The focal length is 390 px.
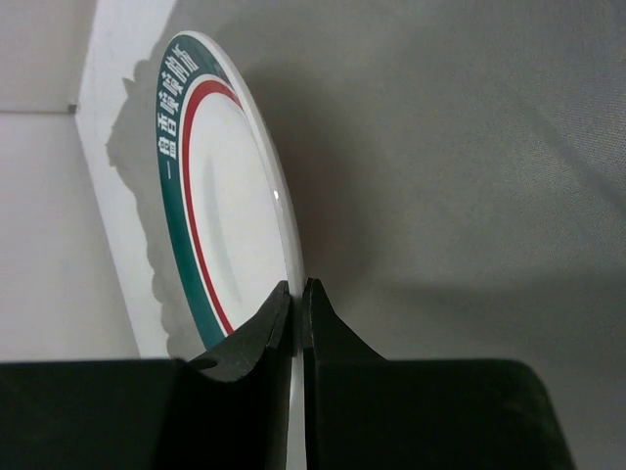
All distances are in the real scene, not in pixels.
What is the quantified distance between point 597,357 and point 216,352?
0.119 meters

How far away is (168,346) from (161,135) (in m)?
0.325

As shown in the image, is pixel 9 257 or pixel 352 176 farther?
pixel 9 257

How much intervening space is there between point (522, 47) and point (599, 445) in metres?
0.131

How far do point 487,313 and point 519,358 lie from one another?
0.019 m

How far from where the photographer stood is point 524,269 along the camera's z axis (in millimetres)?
135

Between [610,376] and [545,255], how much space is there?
0.042 meters

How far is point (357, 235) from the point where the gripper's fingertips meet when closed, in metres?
0.057

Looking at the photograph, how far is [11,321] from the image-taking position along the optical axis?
2.022ft

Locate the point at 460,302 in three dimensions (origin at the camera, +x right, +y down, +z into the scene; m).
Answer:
(0.059, 0.026, 0.157)

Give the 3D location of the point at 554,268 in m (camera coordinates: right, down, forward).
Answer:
(0.080, 0.010, 0.128)

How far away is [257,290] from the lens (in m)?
0.235

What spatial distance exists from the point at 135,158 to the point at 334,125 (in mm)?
336

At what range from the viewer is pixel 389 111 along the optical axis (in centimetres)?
16.6

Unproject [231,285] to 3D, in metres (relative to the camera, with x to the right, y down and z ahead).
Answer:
(-0.057, 0.032, 0.263)

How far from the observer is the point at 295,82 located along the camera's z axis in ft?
0.683

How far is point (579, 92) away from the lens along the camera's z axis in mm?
113

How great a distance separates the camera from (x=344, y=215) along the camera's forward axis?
0.654 ft

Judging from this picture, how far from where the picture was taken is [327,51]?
0.614 ft

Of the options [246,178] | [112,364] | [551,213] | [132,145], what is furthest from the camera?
[132,145]

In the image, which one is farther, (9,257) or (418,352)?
(9,257)

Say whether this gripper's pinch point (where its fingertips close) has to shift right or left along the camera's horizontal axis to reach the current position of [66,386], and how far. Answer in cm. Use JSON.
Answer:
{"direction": "left", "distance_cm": 1.6}

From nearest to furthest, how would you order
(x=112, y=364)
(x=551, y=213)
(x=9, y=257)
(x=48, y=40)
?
1. (x=112, y=364)
2. (x=551, y=213)
3. (x=48, y=40)
4. (x=9, y=257)

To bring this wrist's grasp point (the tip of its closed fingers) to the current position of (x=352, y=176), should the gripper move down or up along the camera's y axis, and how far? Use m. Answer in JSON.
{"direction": "up", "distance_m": 0.049}

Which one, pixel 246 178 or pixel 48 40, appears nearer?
pixel 246 178

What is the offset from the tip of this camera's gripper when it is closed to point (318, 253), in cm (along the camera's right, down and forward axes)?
(0.7, -1.1, 7.1)

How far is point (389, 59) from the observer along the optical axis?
0.161 m
